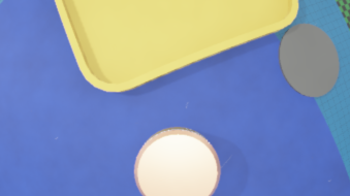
measured distance the coaster at 308,60 to the tray at 166,11 - 0.17 meters.
the coaster at 308,60 distance to camera - 0.25 meters.
distance between the can at 176,168 and the spot at 330,131 - 0.20 meters.
